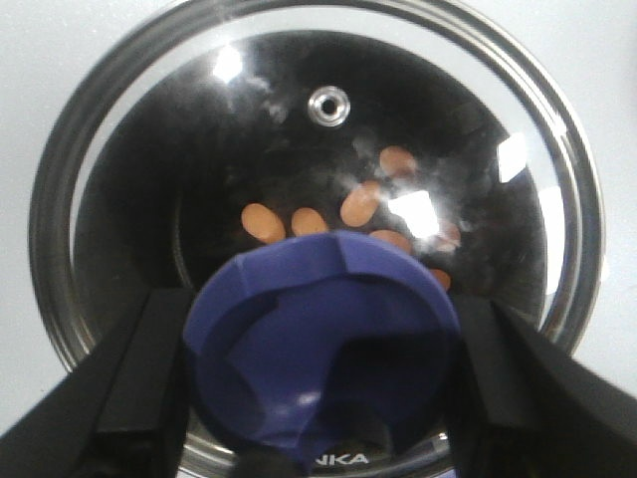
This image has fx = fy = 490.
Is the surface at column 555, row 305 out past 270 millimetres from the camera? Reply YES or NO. NO
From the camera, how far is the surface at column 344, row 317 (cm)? Roughly 9.1 centimetres from the viewpoint.
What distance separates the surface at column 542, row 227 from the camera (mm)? It's roughly 205 millimetres from the lens.
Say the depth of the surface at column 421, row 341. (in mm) Depth: 92 millimetres.
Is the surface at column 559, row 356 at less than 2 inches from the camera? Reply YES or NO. NO
